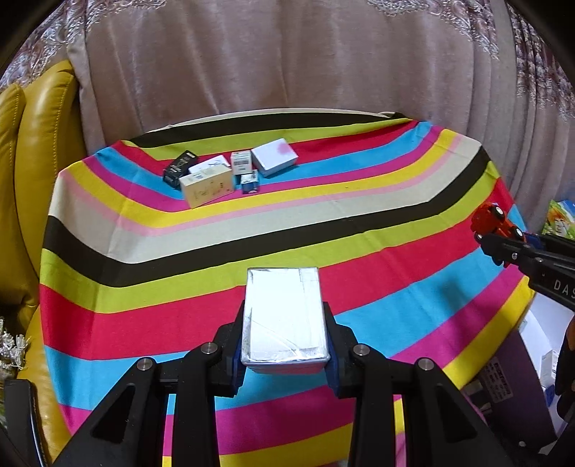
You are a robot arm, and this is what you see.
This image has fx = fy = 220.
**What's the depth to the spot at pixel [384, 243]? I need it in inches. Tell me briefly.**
Somewhere near 11.6 inches.

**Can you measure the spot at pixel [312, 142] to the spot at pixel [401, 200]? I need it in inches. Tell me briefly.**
10.9 inches

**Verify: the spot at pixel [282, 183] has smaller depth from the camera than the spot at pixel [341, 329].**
no

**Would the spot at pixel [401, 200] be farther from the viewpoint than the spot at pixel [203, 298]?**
yes

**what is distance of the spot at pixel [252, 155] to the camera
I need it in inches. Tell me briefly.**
18.0 inches.

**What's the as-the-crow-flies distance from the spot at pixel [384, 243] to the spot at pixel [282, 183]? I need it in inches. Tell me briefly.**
Just about 9.6 inches.

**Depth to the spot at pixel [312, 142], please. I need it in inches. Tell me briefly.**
I'd say 20.6 inches.

